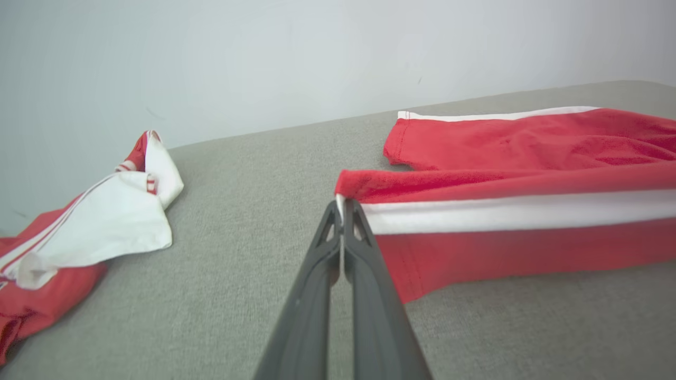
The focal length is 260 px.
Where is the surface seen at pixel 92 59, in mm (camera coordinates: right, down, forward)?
(-487, -285, 477)

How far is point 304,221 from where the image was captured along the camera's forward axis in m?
0.233

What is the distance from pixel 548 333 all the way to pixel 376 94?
1.810 ft

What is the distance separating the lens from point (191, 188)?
30.1cm

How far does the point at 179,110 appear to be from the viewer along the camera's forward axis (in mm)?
555

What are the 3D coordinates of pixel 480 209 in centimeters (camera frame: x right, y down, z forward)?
(6.8, 0.3, 12.2)

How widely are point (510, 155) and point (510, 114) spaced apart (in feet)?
0.371

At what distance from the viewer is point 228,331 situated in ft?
0.565

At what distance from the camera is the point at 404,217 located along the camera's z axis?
12.1cm

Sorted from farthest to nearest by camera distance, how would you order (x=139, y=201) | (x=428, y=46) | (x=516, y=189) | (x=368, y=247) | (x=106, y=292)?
(x=428, y=46) → (x=139, y=201) → (x=106, y=292) → (x=516, y=189) → (x=368, y=247)

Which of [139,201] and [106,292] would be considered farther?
[139,201]

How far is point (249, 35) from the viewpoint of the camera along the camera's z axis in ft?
1.624

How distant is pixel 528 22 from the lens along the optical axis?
54.1 centimetres

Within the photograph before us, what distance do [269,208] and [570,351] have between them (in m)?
0.247

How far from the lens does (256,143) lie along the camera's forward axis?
381mm

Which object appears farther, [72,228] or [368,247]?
[72,228]

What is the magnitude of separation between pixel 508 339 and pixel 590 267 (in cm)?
8.5

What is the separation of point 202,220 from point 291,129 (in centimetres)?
21.6

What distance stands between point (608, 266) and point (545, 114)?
0.226 metres

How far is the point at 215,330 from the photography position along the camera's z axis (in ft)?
0.570

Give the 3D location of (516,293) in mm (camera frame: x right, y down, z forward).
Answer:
(120, 61, 170)

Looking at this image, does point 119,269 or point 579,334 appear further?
point 119,269

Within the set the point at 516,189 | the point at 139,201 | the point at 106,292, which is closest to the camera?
the point at 516,189
